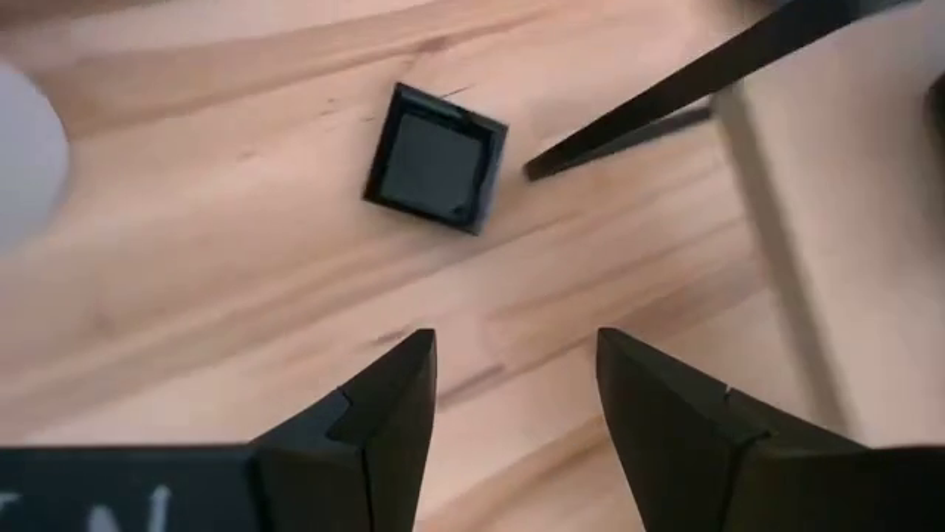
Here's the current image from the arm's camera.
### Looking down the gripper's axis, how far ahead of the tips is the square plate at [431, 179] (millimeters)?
155

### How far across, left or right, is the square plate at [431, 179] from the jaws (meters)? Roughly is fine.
0.03 to the left

